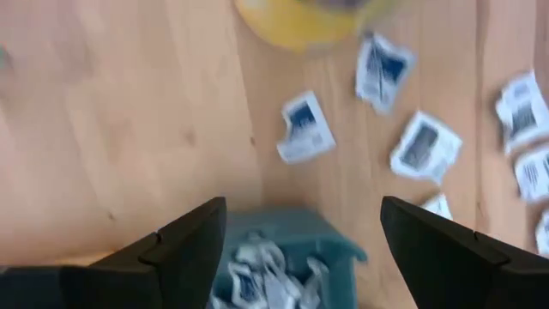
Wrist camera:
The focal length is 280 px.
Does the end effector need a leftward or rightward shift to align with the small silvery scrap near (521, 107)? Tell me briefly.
Right, as far as I can tell.
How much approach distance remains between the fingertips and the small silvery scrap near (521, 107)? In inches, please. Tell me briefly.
About 5.1 inches.
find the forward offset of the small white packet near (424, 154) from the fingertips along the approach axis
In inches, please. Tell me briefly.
4.7 inches.
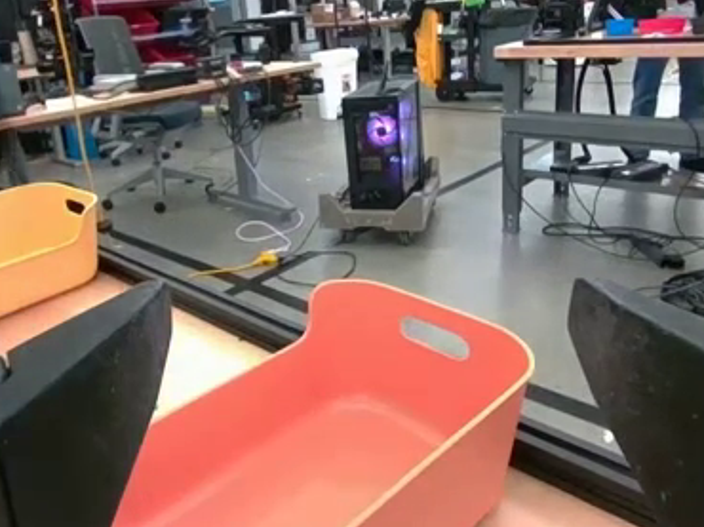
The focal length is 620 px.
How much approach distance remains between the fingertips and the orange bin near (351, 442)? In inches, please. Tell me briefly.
About 7.2 inches.
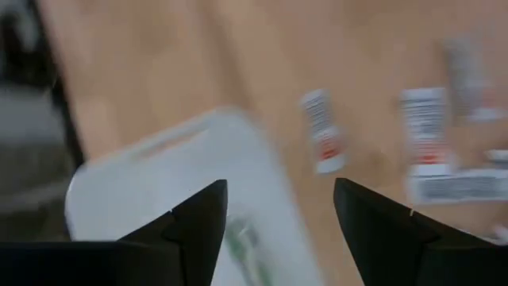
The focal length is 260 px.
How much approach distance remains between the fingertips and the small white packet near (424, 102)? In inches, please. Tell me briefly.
About 3.4 inches.
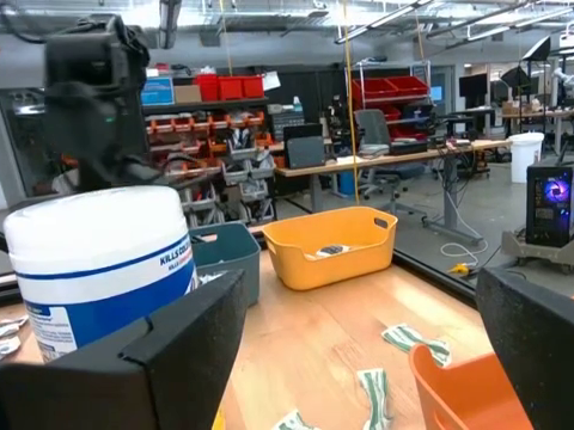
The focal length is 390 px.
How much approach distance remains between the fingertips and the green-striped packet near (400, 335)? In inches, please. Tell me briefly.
About 10.6 inches.
